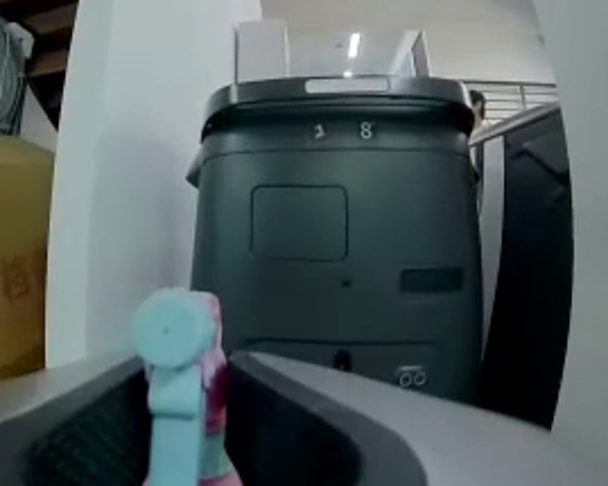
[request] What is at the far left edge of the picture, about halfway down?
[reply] It is a yellowish-brown object that looks like a cardboard box, with faint markings on its side.
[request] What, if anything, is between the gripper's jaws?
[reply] A light blue and pink object with a round, pale blue top is between the jaws.
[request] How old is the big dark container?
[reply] Can't tell from the photo.
[request] Is it the surface at (484, 175) or the spot located at (340, 224) that's farther from the camera? Return JSON.
[reply] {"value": "surface at (484, 175)"}
